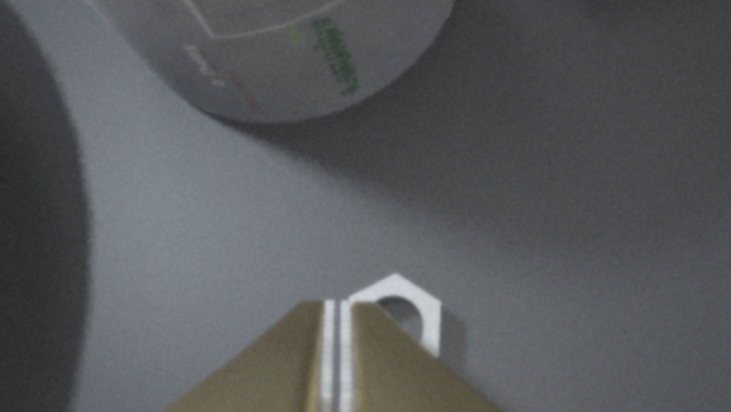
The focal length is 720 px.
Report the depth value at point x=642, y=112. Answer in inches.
Depth: 5.4 in.
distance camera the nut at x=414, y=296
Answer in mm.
About 126 mm from the camera.
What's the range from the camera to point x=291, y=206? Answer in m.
0.143 m.
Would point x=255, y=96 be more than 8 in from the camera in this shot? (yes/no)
No.
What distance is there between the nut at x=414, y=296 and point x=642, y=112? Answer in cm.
About 5.6 cm, straight-line.
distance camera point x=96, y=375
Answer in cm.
Close to 13.9 cm.
